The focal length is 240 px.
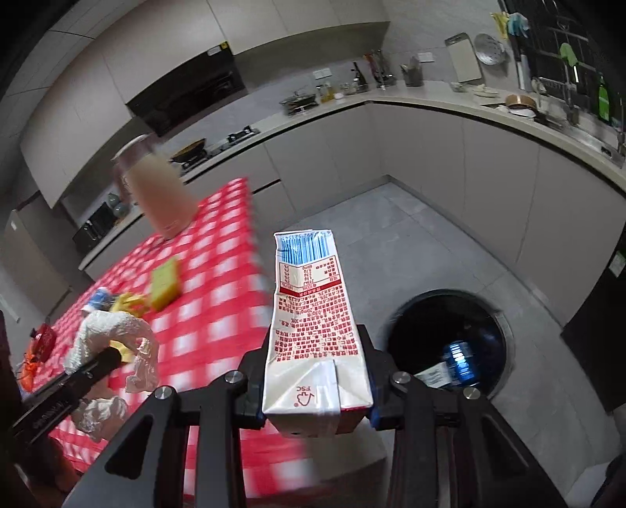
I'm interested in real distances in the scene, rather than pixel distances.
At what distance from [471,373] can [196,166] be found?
191.3cm

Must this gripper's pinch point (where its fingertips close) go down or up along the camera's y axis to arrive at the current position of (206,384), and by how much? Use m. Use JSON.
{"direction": "down", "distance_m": 0.081}

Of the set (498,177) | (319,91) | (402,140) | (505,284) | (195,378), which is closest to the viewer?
(195,378)

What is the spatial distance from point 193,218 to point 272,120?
5.603ft

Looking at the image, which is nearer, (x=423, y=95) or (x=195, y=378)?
(x=195, y=378)

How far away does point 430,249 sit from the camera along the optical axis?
136.1 centimetres

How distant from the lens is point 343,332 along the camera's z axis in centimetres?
9.0

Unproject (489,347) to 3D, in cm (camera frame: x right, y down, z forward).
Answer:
(34.1, 15.4, 36.0)

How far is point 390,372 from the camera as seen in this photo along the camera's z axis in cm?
8.3

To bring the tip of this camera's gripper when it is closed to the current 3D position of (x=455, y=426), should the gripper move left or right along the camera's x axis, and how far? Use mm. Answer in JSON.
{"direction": "right", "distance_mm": 47}

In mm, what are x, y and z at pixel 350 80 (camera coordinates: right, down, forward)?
(342, -1829, 1779)

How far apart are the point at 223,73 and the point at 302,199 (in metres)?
1.361

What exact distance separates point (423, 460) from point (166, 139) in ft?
8.064

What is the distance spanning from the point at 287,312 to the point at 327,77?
8.014ft

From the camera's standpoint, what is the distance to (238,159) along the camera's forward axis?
154.3 cm

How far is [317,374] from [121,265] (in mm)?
807

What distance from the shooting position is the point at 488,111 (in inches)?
25.27

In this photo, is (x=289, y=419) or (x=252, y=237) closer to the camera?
(x=289, y=419)

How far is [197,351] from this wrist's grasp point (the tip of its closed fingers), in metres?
0.187

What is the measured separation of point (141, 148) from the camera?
384mm

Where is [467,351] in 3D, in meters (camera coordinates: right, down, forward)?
(0.332, 0.179, 0.426)

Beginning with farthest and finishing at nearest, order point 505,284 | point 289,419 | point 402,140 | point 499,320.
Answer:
point 402,140 → point 505,284 → point 499,320 → point 289,419

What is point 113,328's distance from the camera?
12.6 cm

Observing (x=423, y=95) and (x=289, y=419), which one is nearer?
(x=289, y=419)

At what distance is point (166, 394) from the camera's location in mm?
63

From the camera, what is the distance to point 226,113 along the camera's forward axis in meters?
1.718

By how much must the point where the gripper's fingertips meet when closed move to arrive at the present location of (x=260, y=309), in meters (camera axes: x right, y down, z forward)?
(-0.061, 0.008, 0.132)
